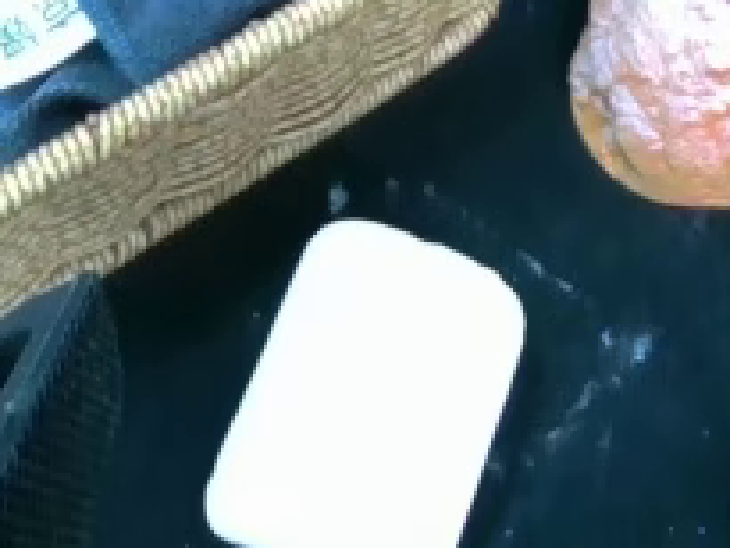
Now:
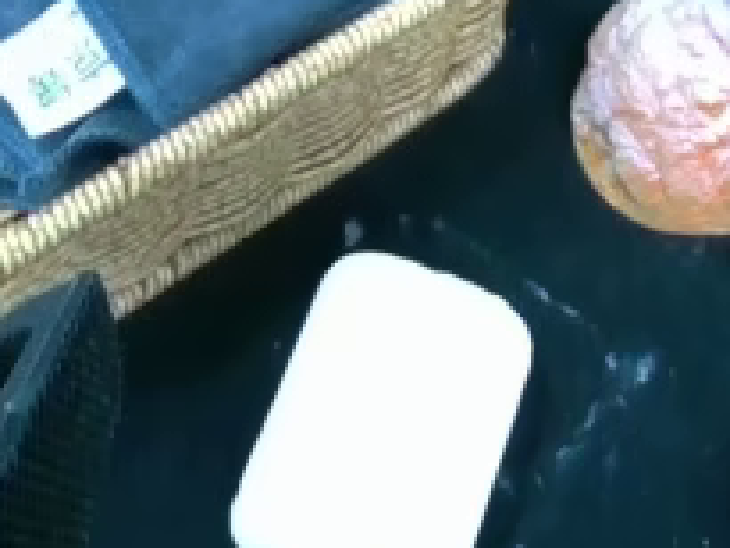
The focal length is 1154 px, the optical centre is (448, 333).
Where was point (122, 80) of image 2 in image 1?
[93, 30]
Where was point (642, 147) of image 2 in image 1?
[645, 114]
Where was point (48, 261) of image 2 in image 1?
[11, 225]
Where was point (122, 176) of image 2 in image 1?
[92, 134]
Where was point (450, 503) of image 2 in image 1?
[437, 488]
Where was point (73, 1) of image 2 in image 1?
out of view
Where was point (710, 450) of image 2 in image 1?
[708, 434]
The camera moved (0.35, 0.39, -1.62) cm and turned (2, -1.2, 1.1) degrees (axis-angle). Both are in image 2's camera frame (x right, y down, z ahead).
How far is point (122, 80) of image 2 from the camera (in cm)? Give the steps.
Same point in image 1: (93, 30)
Lens distortion: small
With the camera's turn undone = (93, 30) rotated by (-2, 1.2, -1.1) degrees = (117, 81)
Shift in x = 117 - 122 = -5 px, too small to triangulate
Depth ~ 28.4 cm
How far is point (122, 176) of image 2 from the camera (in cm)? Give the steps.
Same point in image 1: (92, 134)
Lens distortion: small
With the camera's turn undone = (92, 134) rotated by (-2, 1.2, -1.1) degrees = (117, 183)
Shift in y = 183 - 176 = 7 px, too small to triangulate
Depth ~ 25.5 cm
